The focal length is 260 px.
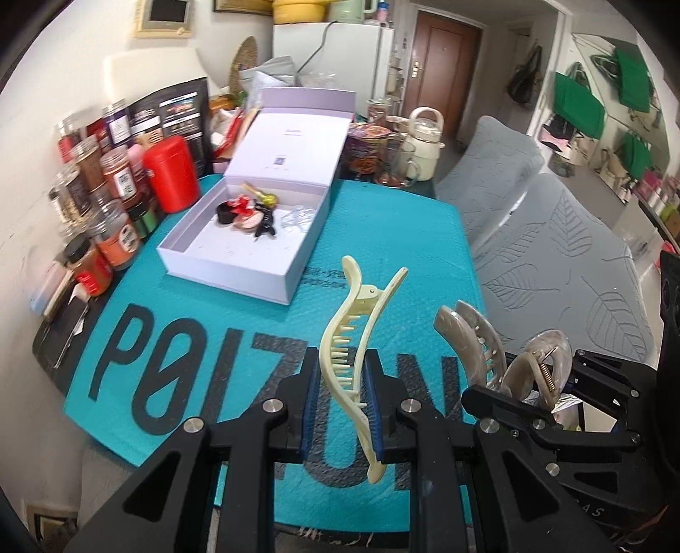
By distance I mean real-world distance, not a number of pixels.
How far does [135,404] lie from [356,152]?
655mm

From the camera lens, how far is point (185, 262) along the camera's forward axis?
33.4 cm

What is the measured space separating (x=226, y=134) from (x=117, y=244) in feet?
1.16

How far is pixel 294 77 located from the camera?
56.7 cm

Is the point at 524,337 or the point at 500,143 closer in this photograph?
the point at 524,337

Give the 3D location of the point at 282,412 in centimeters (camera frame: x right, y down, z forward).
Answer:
(-1.8, 4.3, 7.4)

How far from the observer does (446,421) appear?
0.07m

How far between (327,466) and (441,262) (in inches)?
13.95

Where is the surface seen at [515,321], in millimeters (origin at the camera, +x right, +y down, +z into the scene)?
(324, 79, 399)

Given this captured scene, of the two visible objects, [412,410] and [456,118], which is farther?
[456,118]

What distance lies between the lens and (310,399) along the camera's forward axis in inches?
3.27

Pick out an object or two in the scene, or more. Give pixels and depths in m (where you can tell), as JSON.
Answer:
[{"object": "open lilac box", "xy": [251, 254], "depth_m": 0.403}, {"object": "cream kettle", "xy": [423, 144], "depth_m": 0.547}, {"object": "red canister", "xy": [171, 173], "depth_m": 0.415}, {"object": "box stand spice jars", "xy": [106, 238]}, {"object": "teal padded mat", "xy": [238, 340], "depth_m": 0.309}, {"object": "grey quilted cushion", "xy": [565, 263]}]

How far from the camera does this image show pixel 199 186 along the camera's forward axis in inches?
19.64

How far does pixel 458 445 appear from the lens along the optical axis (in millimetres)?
59

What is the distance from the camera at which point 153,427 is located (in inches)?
8.33

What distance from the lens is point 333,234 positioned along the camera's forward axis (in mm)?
450

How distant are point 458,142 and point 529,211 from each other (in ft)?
11.15

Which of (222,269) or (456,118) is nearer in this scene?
(222,269)
